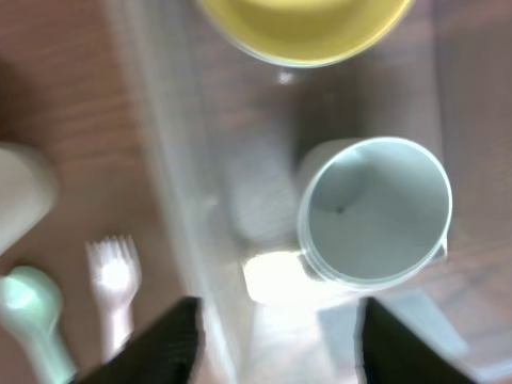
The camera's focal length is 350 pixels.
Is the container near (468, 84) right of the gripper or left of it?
right
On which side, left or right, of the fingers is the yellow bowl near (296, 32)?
right
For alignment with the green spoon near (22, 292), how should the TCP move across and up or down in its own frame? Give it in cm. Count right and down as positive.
[-18.2, 10.3]
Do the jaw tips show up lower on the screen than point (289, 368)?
no
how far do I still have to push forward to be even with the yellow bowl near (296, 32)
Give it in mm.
145
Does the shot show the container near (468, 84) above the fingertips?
yes
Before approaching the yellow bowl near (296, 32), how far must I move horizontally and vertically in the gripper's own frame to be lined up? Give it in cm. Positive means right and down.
[1.3, -6.8]
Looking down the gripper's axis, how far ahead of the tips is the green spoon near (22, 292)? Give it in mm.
121
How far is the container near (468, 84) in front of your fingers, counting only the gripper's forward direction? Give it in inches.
7.1
